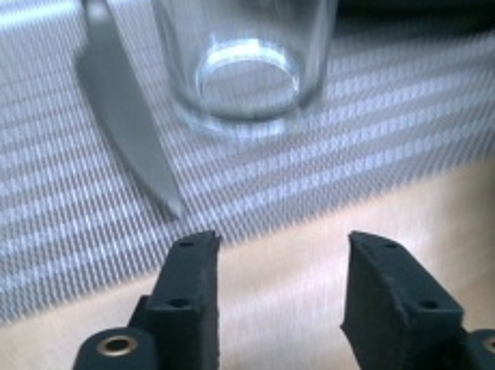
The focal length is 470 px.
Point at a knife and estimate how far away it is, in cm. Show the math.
Location: (121, 104)
Edge pixels: (95, 115), (143, 97)
Size in the image = √((143 − 95)² + (115 − 97)²) = 51 px
True size ≈ 1.9 cm
Depth = focal length × true size ÷ size in the image = 470 × 1.9 ÷ 51 = 17.5 cm
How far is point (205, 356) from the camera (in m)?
0.08
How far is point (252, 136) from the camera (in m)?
0.17
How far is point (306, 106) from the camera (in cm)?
16.6
